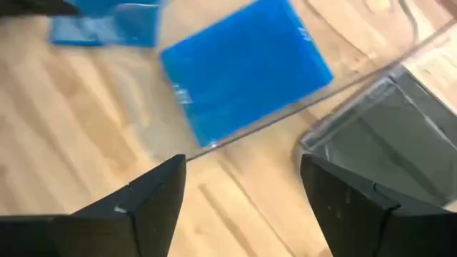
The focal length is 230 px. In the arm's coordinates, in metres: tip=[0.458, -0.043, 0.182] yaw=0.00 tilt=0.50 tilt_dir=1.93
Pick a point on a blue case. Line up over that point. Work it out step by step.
Blue case: pixel (246, 67)
Spot straight below the gripper: (264, 160)
Gap right in the image ≈ -0.017 m
Gap up in the image ≈ 0.104 m
Image right, in the arm's axes = (cos(yaw), sin(yaw)) = (cos(0.00), sin(0.00)) = (1.000, 0.000)
Image up, in the arm's axes = (-sin(yaw), cos(yaw)) = (0.000, 1.000)
Move = gap right × image right + gap up × image up = -0.017 × (1.000, 0.000) + 0.104 × (0.000, 1.000) = (-0.017, 0.104) m
Goal = tip + move = (0.458, -0.043) + (-0.017, 0.104) = (0.441, 0.061) m
Length of the move = √((-0.017)² + 0.104²) = 0.105 m
Already lined up (within 0.02 m)? 0.105 ≥ 0.02, so no
